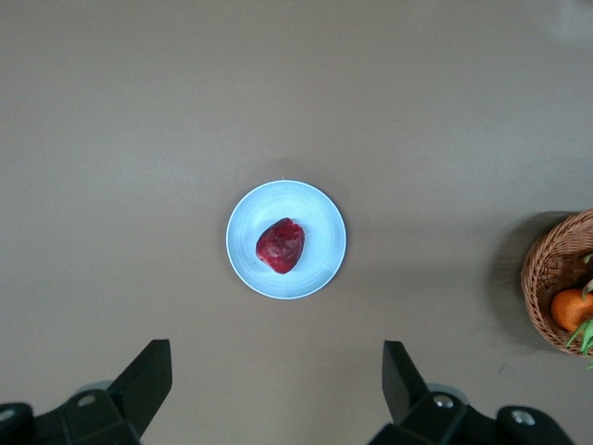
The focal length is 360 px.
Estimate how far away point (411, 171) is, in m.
0.61
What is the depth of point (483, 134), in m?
0.60
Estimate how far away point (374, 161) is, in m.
0.61
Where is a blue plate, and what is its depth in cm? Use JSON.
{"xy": [272, 201], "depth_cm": 60.5}
